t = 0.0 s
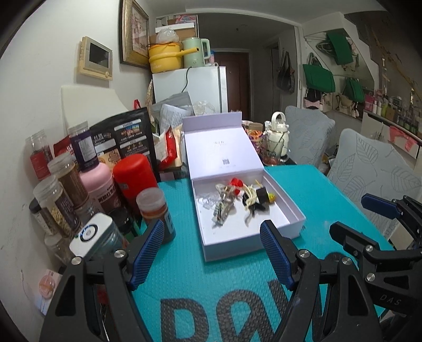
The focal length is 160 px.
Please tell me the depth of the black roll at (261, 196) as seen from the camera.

It's about 38.3cm away.

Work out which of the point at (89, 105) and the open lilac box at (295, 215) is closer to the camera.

It looks like the open lilac box at (295, 215) is nearer.

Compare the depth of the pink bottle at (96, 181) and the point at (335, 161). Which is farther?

I think the point at (335, 161).

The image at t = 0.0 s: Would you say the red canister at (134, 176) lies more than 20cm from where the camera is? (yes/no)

Yes

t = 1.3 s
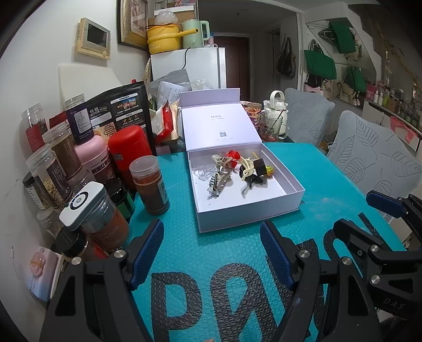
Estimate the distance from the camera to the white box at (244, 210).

28.2cm, roughly.

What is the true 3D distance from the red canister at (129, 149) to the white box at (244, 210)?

Close to 28.4cm.

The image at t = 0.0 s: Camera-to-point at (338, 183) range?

Roughly 51.4cm from the viewpoint.

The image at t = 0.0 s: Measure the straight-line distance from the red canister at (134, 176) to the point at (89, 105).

Estimated: 34.2cm.

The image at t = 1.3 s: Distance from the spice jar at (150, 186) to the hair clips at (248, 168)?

I get 22.9cm.

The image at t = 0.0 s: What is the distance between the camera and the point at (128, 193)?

I'd say 36.8cm.

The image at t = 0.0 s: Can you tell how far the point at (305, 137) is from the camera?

81.1cm.

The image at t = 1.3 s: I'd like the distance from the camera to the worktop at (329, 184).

Approximately 37.4cm.

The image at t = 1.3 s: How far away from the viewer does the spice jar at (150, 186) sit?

About 29.0cm.

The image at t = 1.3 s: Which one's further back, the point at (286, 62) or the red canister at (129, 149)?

the point at (286, 62)

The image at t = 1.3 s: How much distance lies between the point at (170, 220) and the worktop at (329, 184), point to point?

Just about 43.5cm.

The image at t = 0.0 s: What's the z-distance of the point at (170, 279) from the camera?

It's roughly 26.0cm from the lens.

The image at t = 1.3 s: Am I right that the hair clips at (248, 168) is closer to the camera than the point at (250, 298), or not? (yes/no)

No

